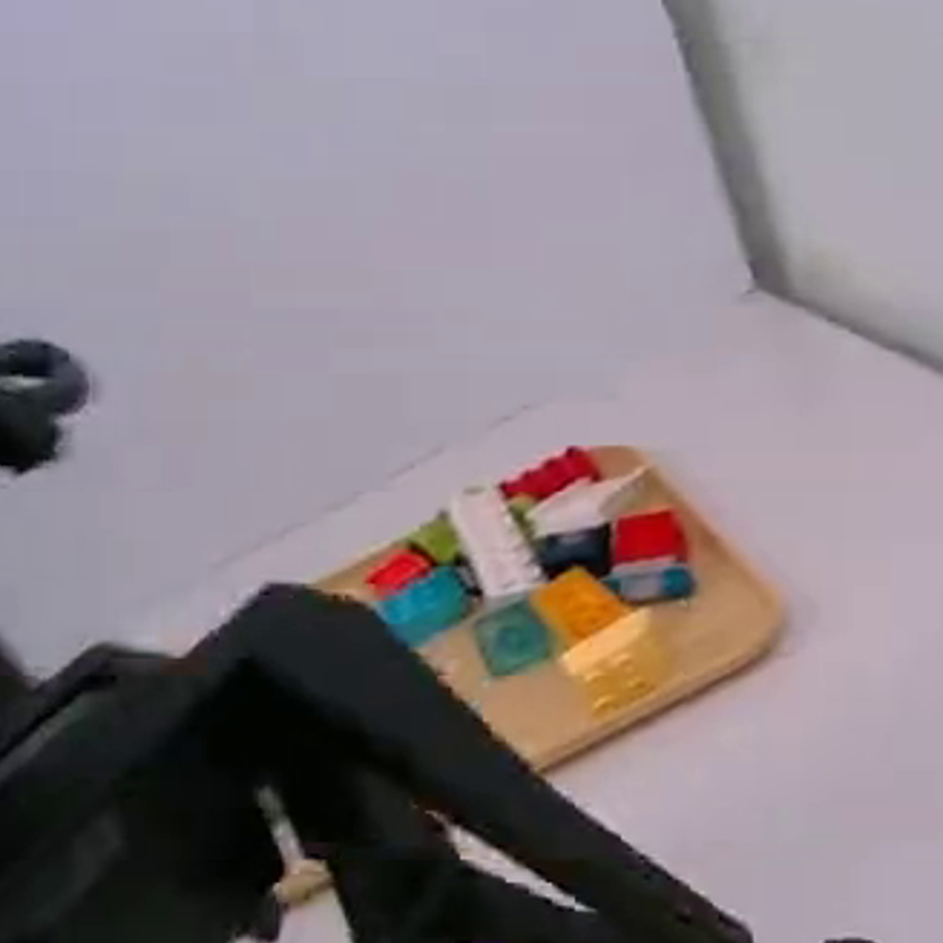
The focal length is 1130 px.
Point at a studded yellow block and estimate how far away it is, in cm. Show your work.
Position in the image: (616, 668)
Opposite edges: (582, 687), (659, 642)
Size in pixels = √((659 − 582)² + (687 − 642)²) = 89 px
Physical size ≈ 4.2 cm
Distance from the camera = focal length × physical size / size in pixels = 1130 × 4.2 / 89 = 53.3 cm
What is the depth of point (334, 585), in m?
0.73
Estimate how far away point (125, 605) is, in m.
0.83
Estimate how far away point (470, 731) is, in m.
0.16
